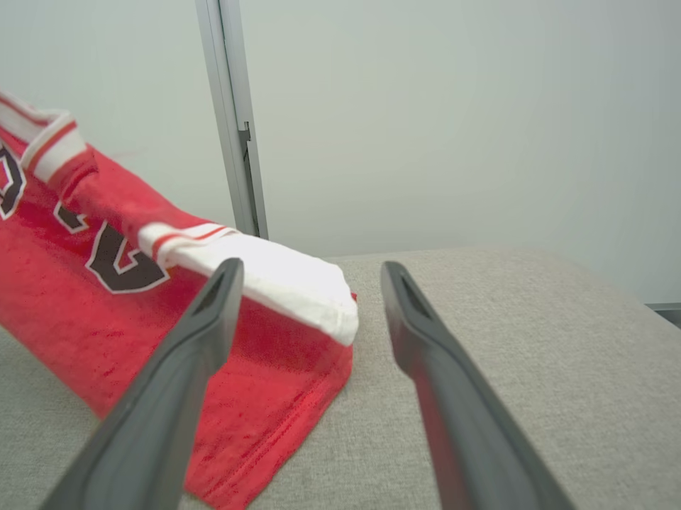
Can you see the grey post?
Yep
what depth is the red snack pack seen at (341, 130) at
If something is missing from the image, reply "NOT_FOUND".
NOT_FOUND
